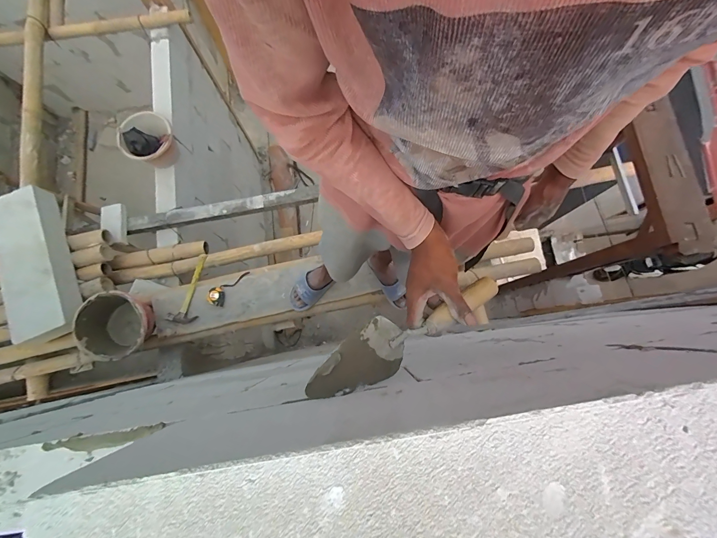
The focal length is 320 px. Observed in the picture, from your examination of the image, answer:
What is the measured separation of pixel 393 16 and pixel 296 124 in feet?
0.60

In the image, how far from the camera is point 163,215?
1.44m

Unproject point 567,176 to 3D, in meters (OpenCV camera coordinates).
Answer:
(0.326, -0.144, 0.499)

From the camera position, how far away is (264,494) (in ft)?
0.72

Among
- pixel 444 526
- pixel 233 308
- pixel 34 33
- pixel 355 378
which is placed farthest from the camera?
pixel 34 33

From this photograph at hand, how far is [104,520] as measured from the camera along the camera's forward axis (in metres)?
0.22

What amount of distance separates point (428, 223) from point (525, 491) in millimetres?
289

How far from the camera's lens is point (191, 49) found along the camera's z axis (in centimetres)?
180.7

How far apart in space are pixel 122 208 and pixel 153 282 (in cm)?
38.2

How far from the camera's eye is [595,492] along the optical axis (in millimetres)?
217

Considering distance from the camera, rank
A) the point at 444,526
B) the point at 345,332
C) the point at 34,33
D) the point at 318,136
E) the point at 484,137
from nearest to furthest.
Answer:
the point at 444,526, the point at 484,137, the point at 318,136, the point at 34,33, the point at 345,332

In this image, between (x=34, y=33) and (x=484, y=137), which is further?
(x=34, y=33)

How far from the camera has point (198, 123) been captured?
5.984 ft

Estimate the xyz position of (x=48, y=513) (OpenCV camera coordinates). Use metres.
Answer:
(-0.211, 0.167, 0.218)

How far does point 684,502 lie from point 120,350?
1.38m

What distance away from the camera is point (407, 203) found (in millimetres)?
406

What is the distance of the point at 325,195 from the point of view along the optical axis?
1.842 ft

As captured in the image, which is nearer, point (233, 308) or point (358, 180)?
point (358, 180)

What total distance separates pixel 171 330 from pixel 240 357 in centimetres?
85.2

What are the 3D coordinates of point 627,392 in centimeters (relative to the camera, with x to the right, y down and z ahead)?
(19.5, 9.0, 23.2)

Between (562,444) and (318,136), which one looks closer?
(562,444)

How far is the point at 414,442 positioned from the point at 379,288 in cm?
107.7

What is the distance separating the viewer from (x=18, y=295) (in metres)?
1.12
